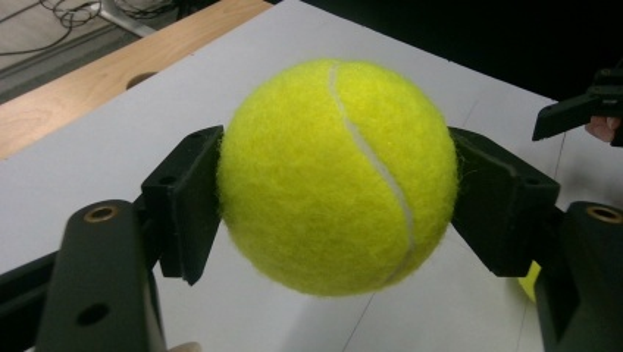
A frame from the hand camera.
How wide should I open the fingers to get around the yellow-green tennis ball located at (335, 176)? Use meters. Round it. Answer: 0.07 m
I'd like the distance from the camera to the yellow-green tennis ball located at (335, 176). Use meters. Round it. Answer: 0.07 m
